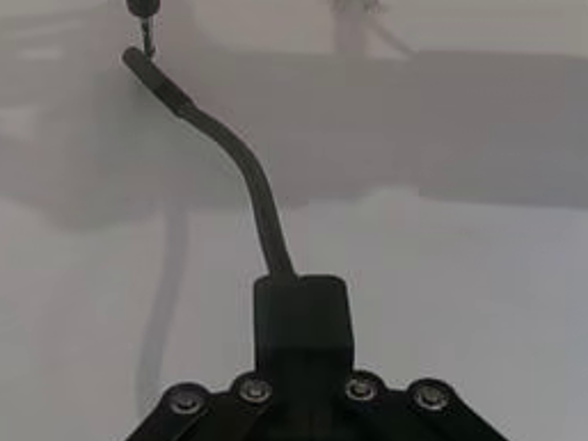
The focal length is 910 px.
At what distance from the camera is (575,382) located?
9.96 inches

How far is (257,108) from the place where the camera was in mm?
305

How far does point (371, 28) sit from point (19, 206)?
14.2 centimetres

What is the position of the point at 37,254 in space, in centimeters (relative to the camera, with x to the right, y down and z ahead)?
(-7.7, 1.0, 26.9)

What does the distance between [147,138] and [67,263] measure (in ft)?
0.173

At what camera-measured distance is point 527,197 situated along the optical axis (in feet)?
0.954

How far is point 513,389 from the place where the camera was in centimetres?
25.1

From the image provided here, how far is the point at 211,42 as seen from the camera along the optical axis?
1.059ft

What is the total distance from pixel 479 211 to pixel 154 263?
103mm

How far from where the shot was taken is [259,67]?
31.7 centimetres

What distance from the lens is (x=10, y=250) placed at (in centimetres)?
27.0

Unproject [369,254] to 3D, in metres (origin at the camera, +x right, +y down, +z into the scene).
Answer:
(0.023, 0.010, 0.273)

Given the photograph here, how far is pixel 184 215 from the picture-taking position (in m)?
0.279

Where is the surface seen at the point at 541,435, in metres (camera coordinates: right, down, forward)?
(0.066, 0.058, 0.243)

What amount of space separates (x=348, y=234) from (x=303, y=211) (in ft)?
0.052

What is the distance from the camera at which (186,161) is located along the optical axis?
0.291 meters

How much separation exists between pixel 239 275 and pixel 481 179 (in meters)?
0.086
